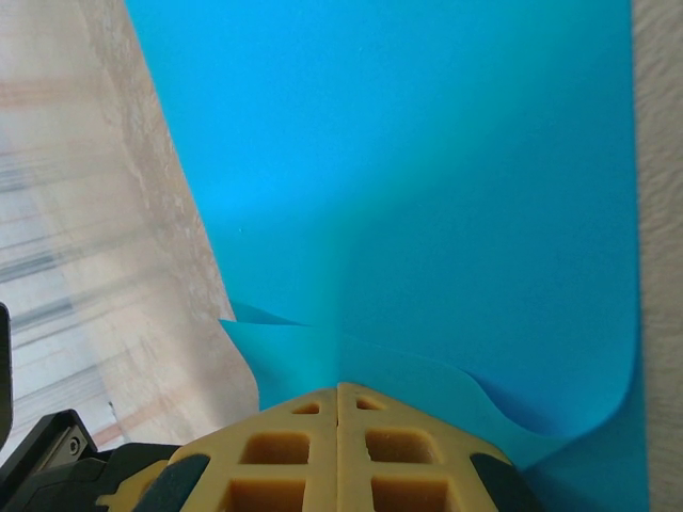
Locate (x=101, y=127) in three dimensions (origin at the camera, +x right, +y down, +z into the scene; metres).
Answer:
(-0.096, -0.051, 0.169)

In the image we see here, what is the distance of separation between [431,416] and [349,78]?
0.193 feet

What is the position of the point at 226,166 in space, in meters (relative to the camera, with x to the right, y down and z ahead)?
(-0.026, -0.020, 0.097)

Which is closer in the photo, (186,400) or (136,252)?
(136,252)

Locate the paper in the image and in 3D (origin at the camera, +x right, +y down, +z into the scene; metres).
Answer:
[448,192], at (0.015, -0.008, 0.056)

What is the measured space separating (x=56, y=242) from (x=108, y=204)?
330mm

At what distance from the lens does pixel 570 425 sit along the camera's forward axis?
2.12 inches

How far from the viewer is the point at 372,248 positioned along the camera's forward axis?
0.071 metres

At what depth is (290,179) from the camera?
0.081 metres

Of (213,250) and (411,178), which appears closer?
(411,178)

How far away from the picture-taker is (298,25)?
0.215 ft

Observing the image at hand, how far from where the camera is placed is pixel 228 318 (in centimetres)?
13.3

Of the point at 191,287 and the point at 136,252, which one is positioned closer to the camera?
the point at 191,287

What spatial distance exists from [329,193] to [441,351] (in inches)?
1.28

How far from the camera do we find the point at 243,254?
106mm

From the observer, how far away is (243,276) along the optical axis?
4.34 inches

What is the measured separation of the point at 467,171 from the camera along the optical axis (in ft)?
0.172
